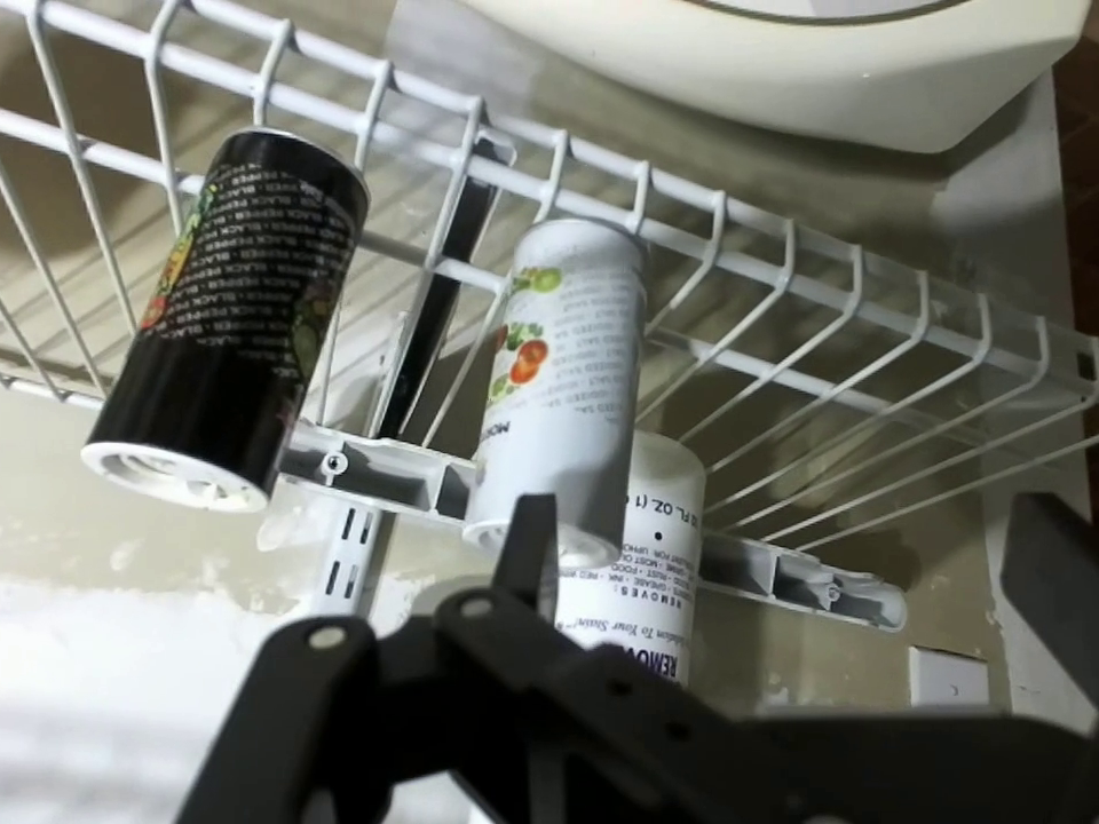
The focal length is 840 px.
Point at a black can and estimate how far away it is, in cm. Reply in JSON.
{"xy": [194, 427], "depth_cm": 18.8}
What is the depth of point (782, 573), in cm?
51.5
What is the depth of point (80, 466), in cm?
45.3
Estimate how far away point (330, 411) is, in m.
0.518
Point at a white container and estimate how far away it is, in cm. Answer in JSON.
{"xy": [564, 362], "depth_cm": 21.6}
